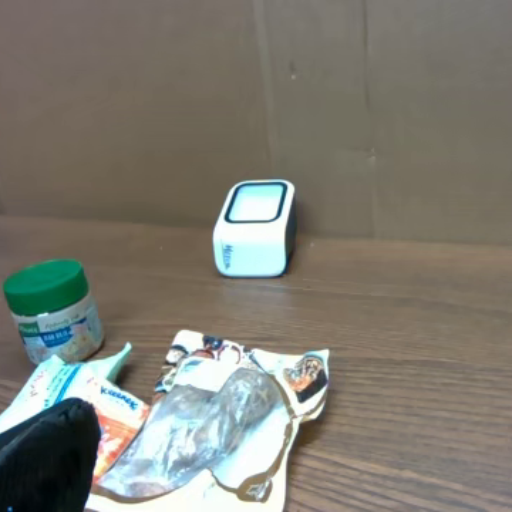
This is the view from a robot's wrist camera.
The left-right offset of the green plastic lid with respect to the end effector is 9.5 in to the left.
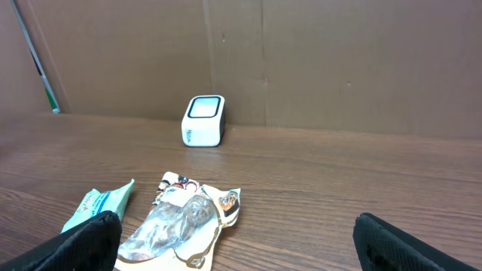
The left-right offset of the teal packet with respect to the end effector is 7.7 in to the left.
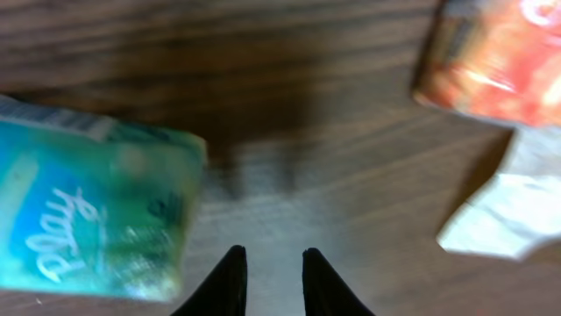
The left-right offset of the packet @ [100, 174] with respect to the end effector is 1.8 in to the left.
